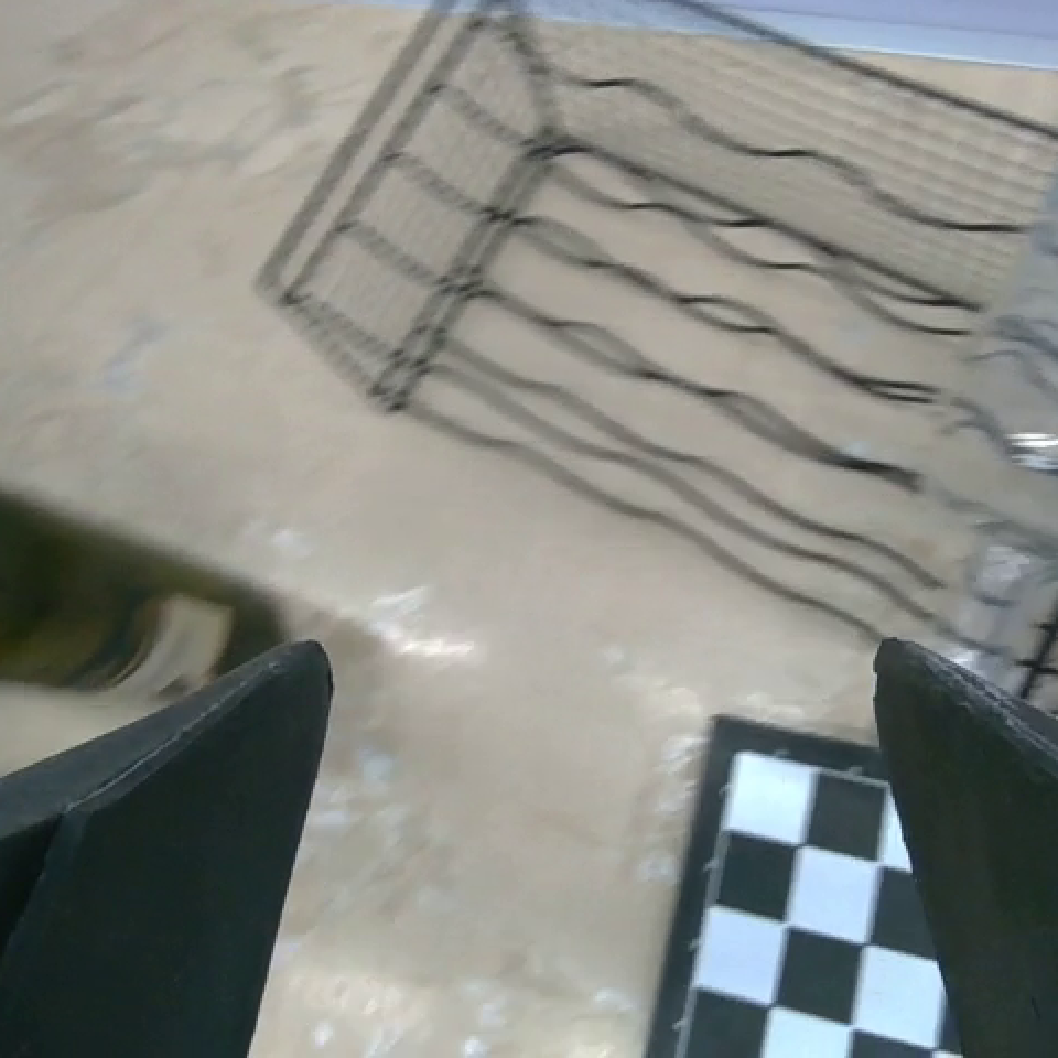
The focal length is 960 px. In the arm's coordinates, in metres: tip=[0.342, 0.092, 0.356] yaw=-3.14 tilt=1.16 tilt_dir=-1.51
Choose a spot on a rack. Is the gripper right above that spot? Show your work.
Rack: at (646, 289)
Where the gripper would land: (692, 825)
Error right in the picture ≈ -0.017 m
Error up in the picture ≈ 0.290 m
Picture right, in the arm's axes = (cos(yaw), sin(yaw)) = (cos(-3.14), sin(-3.14)) = (-1.000, -0.002)
Picture up, in the arm's axes = (-sin(yaw), cos(yaw)) = (0.002, -1.000)
Move = error right × picture right + error up × picture up = -0.017 × (-1.000, -0.002) + 0.290 × (0.002, -1.000) = (0.018, -0.290) m
New position = tip + move = (0.342, 0.092) + (0.018, -0.290) = (0.360, -0.198) m
Distance to move = √(0.018² + (-0.290)²) = 0.291 m
Lined up (within 0.02 m)? 0.291 ≥ 0.02, so no
